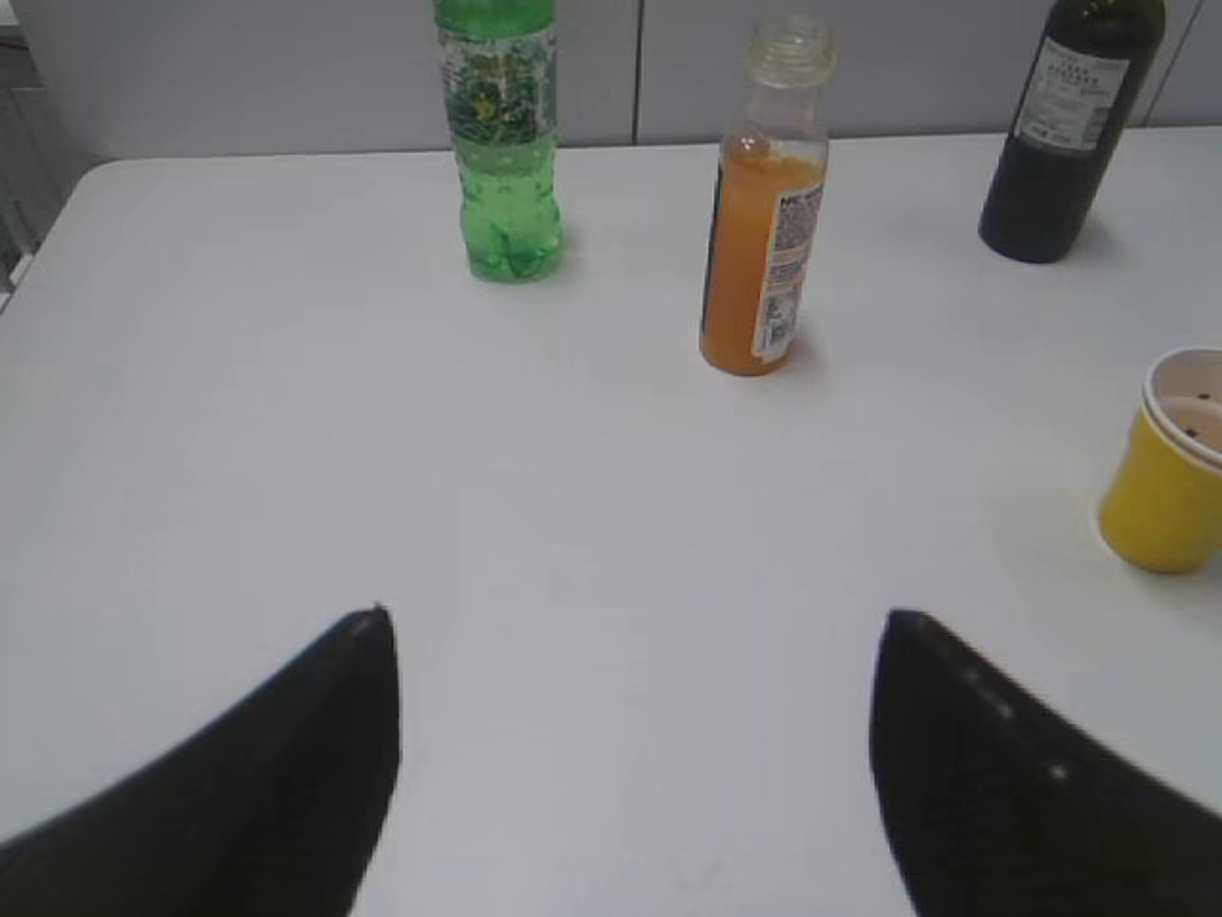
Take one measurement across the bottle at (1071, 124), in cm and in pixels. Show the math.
Physical size: about 5.8 cm
Edge pixels: (1018, 105), (1117, 140)
Size in pixels = sqrt((1117 - 1018)^2 + (140 - 105)^2) = 105 px
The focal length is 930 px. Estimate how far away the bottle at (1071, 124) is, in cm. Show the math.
Depth = focal length * physical size / size in pixels = 930 * 5.8 / 105 = 51.4 cm
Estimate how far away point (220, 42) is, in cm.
59.9
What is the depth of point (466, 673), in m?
0.39
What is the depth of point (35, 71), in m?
0.62
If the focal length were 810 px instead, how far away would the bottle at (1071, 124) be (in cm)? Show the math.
Depth = focal length * physical size / size in pixels = 810 * 5.8 / 105 = 44.7 cm
